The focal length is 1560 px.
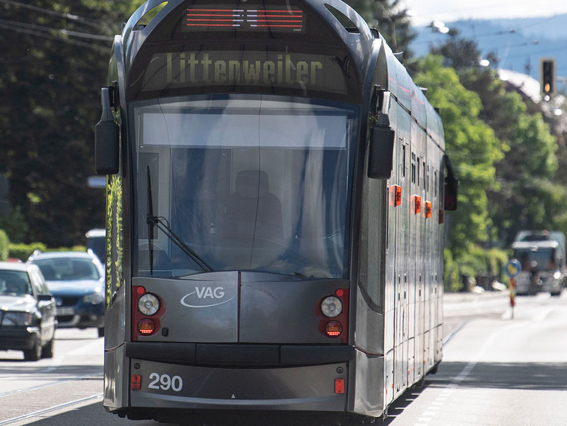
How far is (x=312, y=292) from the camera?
37.4 feet

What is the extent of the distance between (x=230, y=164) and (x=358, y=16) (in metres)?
1.49

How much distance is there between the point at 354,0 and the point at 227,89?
6094 cm

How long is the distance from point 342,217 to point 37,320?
12971mm

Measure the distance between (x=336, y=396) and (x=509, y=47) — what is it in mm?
34558

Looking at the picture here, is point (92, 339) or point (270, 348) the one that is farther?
point (92, 339)

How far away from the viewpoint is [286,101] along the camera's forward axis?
1168 cm

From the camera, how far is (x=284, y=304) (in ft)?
37.2

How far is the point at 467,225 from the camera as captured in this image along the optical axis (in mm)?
76196

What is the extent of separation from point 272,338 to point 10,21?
42.8m

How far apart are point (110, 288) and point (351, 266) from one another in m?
1.82

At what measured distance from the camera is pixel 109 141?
11341 mm

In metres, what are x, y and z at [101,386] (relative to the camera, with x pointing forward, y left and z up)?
(18.54, 2.17, -2.06)

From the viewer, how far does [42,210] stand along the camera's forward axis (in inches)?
2078

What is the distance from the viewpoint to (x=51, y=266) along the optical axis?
3301cm

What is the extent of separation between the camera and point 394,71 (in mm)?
12880

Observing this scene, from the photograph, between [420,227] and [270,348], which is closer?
[270,348]

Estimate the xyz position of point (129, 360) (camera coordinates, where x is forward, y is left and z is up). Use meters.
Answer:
(11.42, 1.13, -1.08)

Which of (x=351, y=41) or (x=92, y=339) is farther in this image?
(x=92, y=339)

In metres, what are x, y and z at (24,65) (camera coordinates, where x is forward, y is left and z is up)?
(52.65, 8.79, 4.98)

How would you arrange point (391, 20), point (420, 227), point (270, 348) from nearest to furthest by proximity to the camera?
point (270, 348) < point (420, 227) < point (391, 20)

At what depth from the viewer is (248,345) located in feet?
37.0

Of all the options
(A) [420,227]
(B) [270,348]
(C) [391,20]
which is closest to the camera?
(B) [270,348]
